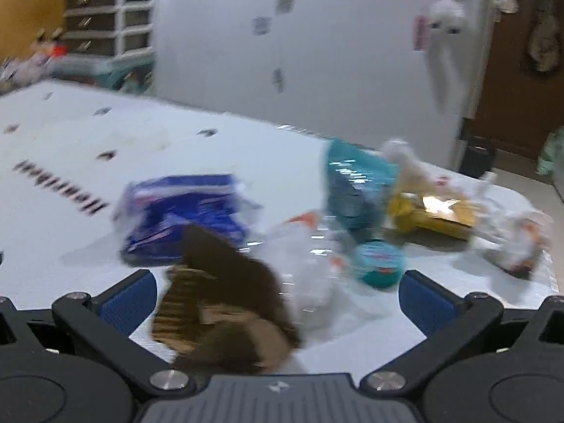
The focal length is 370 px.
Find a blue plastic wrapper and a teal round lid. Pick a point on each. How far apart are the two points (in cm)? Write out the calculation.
Blue plastic wrapper: pixel (184, 212), depth ≈ 34.2 cm
Teal round lid: pixel (379, 263), depth ≈ 31.4 cm
Gap in the image plane ≈ 18.4 cm
Depth gap = 34.2 - 31.4 = 2.8 cm
Straight-line distance = sqrt(gap in the image plane^2 + depth gap^2) = sqrt(18.4^2 + 2.8^2) = 18.6 cm
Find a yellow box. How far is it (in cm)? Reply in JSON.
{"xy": [430, 214], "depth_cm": 36.1}
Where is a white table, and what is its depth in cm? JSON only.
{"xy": [7, 212], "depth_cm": 35.6}
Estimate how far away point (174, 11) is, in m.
1.226
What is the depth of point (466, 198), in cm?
40.9
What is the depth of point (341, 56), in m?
1.046
